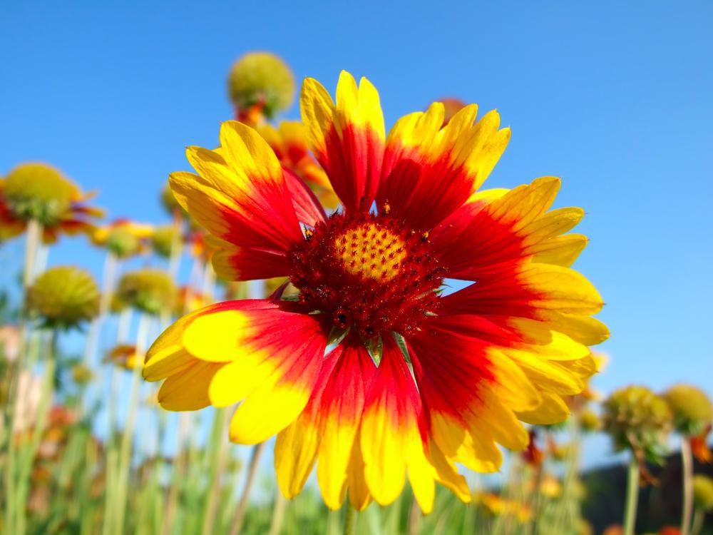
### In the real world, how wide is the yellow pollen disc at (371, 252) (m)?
0.011

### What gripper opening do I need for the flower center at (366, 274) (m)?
0.023

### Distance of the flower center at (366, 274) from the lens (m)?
0.124

